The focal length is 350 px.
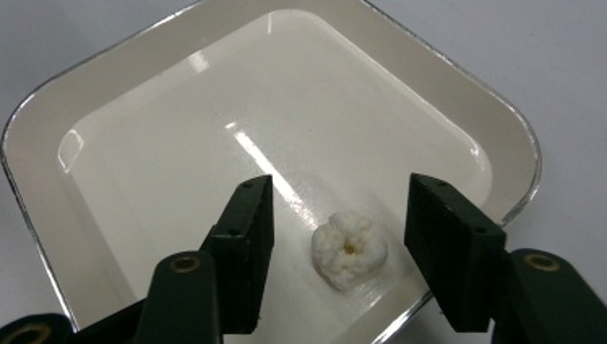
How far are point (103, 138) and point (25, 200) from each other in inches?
1.53

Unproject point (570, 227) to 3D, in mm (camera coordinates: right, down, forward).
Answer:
(92, 19, 118)

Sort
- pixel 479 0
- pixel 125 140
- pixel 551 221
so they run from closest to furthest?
pixel 551 221
pixel 125 140
pixel 479 0

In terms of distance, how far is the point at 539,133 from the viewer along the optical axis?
5.36 inches

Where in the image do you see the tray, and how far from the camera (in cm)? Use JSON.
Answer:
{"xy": [47, 112], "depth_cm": 14.2}

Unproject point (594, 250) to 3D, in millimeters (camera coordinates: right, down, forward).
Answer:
(97, 26, 114)

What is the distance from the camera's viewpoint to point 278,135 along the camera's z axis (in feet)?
0.464

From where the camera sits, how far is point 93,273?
0.388 ft

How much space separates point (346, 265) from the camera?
0.105m

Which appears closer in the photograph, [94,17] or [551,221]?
[551,221]

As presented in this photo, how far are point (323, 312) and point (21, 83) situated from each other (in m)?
0.174

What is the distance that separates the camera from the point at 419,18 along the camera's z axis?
0.561ft

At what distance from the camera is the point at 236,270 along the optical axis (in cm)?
6.7

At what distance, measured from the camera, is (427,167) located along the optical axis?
129 mm

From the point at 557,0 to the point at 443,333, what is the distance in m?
0.170

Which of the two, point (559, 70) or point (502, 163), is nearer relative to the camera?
point (502, 163)

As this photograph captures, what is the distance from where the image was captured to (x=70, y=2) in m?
0.197

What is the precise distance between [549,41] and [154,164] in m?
0.181
